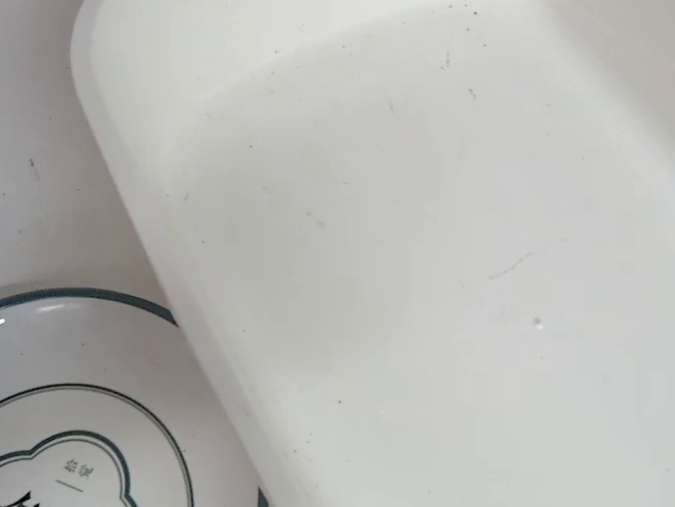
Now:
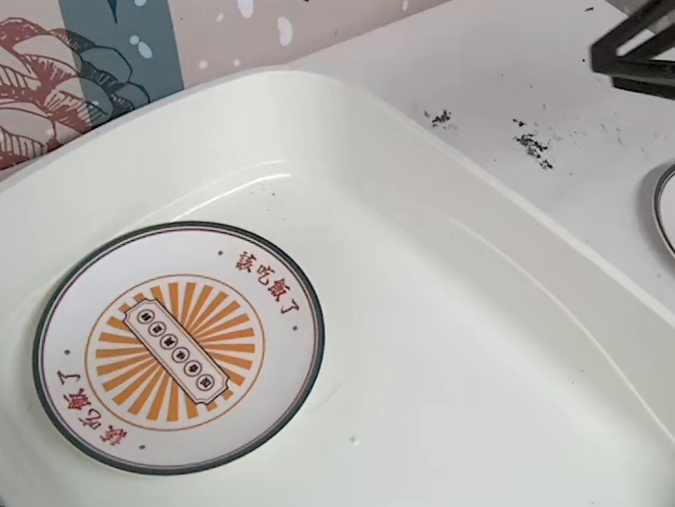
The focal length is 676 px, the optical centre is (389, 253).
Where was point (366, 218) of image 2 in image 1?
[585, 64]
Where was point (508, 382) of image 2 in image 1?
out of view
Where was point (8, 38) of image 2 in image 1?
out of view
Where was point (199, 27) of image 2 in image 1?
out of view
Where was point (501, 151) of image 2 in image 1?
out of view
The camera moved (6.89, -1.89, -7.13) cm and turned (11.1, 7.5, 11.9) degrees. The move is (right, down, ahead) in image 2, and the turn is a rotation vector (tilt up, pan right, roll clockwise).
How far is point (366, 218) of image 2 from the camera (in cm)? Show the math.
Match in image 1: (585, 64)
Lens distortion: small, but non-square pixels can throw off triangulation
Depth by eye ≈ 53.6 cm
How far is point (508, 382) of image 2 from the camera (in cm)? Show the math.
Match in image 1: out of view, so can't triangulate
Depth by eye ≈ 47.2 cm
